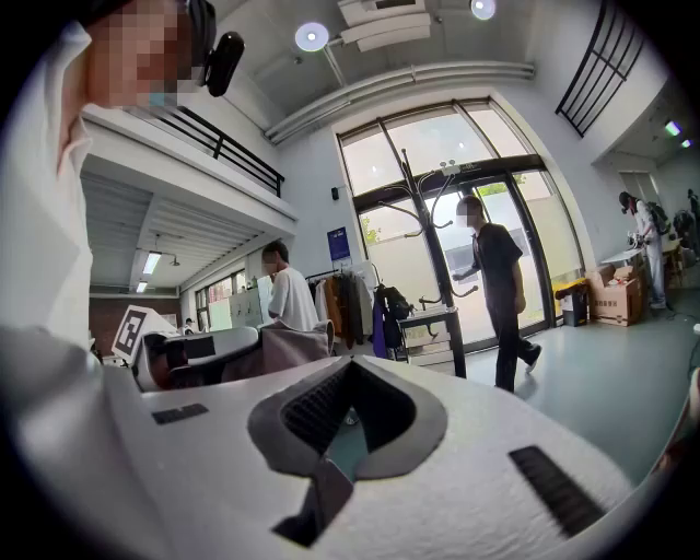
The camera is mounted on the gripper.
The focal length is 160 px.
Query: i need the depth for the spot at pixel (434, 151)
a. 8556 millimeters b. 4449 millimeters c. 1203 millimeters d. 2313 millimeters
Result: d. 2313 millimeters
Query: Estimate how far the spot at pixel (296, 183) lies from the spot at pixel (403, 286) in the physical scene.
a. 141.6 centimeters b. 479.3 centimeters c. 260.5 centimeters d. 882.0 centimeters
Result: c. 260.5 centimeters
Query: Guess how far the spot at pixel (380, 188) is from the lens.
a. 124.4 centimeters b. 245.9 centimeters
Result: b. 245.9 centimeters
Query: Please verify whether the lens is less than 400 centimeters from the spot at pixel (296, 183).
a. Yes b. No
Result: a. Yes
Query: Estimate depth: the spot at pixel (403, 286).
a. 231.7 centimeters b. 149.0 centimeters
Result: a. 231.7 centimeters
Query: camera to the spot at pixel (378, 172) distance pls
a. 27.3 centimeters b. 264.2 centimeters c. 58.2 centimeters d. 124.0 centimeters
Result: b. 264.2 centimeters
